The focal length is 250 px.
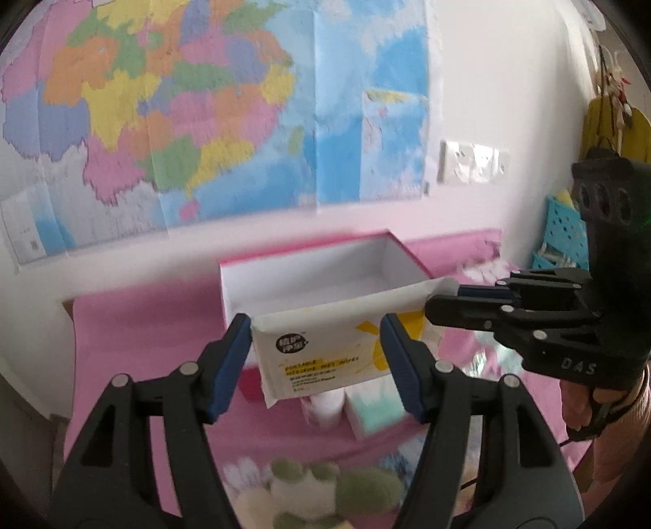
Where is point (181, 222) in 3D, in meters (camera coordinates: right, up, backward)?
(-0.207, 0.051, -0.345)

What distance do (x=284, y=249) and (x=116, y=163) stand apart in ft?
0.977

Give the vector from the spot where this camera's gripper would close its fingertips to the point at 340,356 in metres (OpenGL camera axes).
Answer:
(0.014, -0.022, -0.002)

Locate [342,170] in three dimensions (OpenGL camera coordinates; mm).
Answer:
(42, 134, -377)

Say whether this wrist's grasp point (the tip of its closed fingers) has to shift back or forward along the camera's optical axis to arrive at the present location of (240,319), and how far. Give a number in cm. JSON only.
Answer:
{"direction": "back", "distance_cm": 2.5}

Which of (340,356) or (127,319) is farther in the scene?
(127,319)

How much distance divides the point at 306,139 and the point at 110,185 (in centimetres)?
31.3

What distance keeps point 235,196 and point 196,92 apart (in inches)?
6.61

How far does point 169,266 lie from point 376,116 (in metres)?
0.419

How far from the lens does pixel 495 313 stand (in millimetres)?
111

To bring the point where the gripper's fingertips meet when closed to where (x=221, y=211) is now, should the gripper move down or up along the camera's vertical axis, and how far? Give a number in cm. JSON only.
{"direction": "up", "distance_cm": 10.1}

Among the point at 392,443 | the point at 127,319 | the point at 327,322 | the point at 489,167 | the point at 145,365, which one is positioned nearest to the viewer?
the point at 327,322

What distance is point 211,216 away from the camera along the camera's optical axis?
355 mm

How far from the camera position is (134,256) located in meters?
0.346

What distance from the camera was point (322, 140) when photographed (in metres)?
0.343

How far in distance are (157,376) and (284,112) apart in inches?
16.52

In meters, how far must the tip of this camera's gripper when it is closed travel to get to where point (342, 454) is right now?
0.200

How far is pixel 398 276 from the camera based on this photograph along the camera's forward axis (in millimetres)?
412

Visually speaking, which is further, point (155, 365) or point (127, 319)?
point (127, 319)

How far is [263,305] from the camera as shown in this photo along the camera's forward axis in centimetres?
40.0

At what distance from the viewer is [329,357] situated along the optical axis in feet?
0.430

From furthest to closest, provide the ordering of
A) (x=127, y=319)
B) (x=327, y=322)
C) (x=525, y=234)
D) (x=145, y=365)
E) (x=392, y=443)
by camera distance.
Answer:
(x=525, y=234)
(x=127, y=319)
(x=145, y=365)
(x=392, y=443)
(x=327, y=322)

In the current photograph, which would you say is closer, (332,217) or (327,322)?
(327,322)

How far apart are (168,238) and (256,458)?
33.7cm

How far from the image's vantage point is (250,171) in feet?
1.106

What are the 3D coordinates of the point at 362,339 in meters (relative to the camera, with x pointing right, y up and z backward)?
(0.026, -0.046, -0.132)

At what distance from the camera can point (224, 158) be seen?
31.7cm
